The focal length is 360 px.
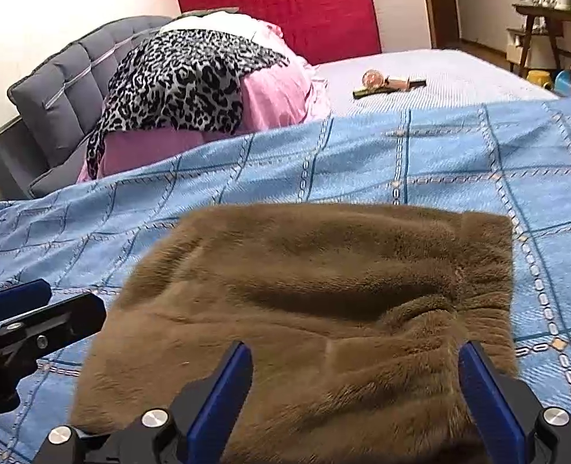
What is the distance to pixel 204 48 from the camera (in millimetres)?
1084

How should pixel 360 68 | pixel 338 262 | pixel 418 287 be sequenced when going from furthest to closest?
1. pixel 360 68
2. pixel 338 262
3. pixel 418 287

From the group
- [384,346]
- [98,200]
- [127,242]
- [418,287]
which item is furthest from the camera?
[98,200]

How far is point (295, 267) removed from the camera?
0.25 m

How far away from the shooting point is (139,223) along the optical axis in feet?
1.78

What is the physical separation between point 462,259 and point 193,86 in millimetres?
951

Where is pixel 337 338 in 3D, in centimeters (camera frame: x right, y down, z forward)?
(2.9, 6.2, 20.0)

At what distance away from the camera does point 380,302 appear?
212 millimetres

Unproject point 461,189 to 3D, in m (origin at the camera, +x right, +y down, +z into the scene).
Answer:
(0.205, -0.053, 0.380)

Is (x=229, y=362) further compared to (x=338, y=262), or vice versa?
(x=338, y=262)

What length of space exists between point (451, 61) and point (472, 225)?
78.93 inches

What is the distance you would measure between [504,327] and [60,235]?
723mm

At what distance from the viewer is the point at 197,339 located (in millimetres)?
217

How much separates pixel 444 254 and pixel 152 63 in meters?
1.23

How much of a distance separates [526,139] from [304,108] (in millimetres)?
1002

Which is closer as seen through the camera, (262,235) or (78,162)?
(262,235)

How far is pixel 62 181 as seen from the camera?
120.8cm

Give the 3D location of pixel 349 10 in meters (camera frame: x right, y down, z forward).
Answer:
(0.491, -2.061, 2.800)

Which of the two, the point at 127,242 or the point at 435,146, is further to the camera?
the point at 127,242

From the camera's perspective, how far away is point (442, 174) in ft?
1.33

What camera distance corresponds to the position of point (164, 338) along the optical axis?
0.23m

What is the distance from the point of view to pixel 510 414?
6.4 cm

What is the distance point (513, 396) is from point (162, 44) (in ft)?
4.85
